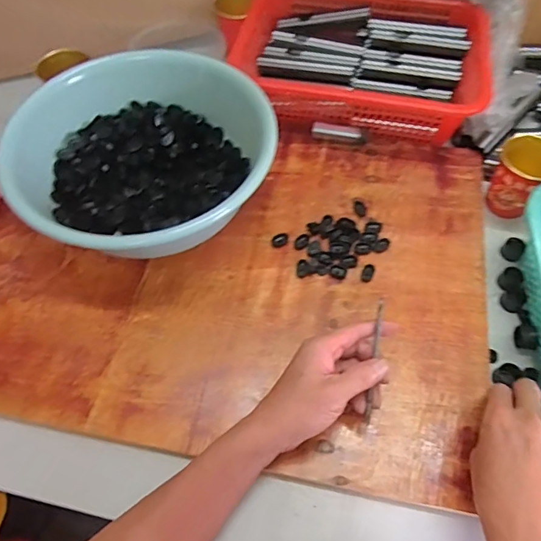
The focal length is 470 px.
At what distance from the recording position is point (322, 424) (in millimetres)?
397

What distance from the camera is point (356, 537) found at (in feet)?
1.377

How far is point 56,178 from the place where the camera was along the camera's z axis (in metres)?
0.574

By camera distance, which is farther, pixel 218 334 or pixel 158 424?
pixel 218 334

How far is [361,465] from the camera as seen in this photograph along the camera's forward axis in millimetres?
430

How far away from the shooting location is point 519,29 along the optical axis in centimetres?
62.1

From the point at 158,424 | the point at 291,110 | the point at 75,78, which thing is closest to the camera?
the point at 158,424

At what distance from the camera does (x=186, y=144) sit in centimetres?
60.8

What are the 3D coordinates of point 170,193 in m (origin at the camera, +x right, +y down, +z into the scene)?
(-0.126, -0.097, 0.588)

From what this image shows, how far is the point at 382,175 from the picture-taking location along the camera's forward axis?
2.025ft

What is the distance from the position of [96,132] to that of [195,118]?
132mm

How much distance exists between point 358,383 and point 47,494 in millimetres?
323

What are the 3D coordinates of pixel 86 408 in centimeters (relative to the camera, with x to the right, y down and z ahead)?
(-18.3, 13.8, 46.2)

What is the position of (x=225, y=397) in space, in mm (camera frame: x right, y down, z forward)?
(-45, 129, 467)

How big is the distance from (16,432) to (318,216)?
40.3 cm

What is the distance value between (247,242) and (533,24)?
0.499 m

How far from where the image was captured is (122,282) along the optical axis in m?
0.537

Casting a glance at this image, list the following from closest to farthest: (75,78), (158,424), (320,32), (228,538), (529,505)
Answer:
(529,505) → (228,538) → (158,424) → (75,78) → (320,32)

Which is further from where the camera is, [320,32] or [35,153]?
[320,32]

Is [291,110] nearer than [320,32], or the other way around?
[291,110]

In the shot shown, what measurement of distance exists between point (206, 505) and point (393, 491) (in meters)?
0.169

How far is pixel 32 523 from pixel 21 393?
0.587 metres

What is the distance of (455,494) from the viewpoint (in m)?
0.415
